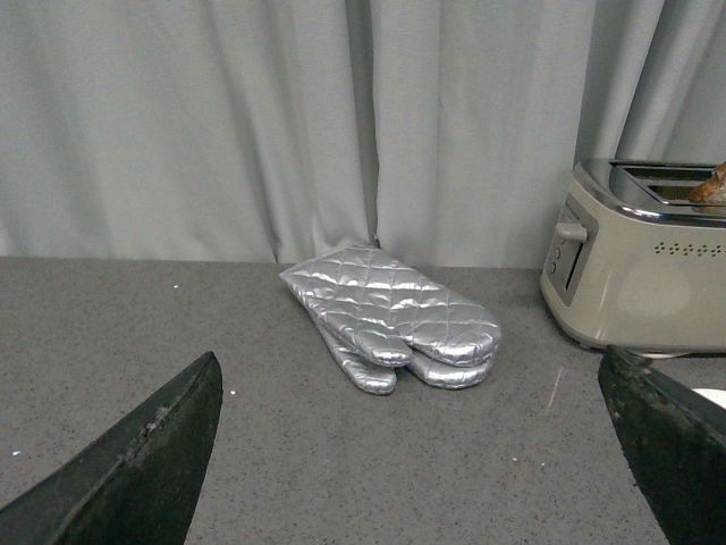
> Determine whether pixel (x=632, y=361) is located at a distance greater than 4 cm from the camera.
Yes
> distance from camera to pixel (x=605, y=115)?
56.8 cm
> distance camera pixel (x=315, y=77)
53.2 cm
> How far would I have to move to get from pixel (x=666, y=131) to pixel (x=315, y=372) in a straight line?
55.3 cm
